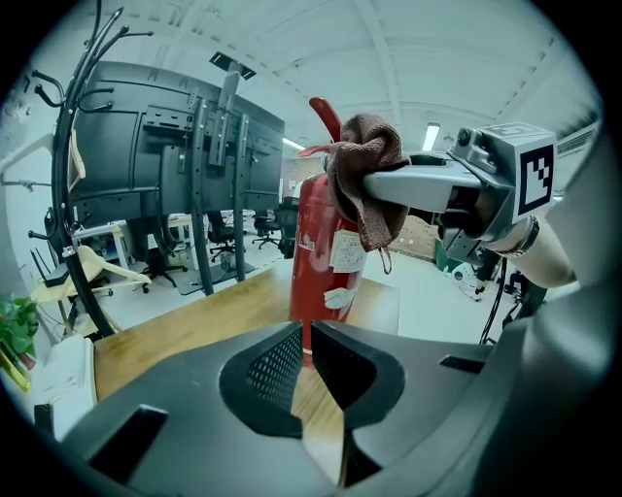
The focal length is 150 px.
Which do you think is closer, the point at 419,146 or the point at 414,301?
the point at 414,301

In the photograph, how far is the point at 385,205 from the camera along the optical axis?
0.12 metres

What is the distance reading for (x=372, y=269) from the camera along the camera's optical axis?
8.358 feet

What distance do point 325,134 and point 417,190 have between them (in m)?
4.28

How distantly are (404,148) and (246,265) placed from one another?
14.917ft

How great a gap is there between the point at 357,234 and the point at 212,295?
0.53 m

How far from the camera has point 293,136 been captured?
3.58m

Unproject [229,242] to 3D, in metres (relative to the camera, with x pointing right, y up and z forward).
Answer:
(-1.280, 0.012, 2.285)

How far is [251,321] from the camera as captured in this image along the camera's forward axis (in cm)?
39.2

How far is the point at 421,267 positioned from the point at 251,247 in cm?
375.1

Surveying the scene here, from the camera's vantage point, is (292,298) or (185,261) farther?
(185,261)

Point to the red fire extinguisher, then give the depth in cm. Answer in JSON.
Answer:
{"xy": [318, 263], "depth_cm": 20.3}

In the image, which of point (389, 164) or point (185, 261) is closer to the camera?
point (389, 164)

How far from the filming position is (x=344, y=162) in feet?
0.34

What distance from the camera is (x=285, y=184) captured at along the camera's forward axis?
5.01 m

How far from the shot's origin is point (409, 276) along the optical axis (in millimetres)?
2379

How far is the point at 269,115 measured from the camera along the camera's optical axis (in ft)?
2.64

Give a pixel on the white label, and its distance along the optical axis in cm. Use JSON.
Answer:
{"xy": [345, 251], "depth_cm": 19.0}

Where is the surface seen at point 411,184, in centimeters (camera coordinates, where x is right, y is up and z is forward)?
(8.0, 4.4, 9.3)

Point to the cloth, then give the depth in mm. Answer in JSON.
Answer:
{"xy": [370, 165], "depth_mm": 103}
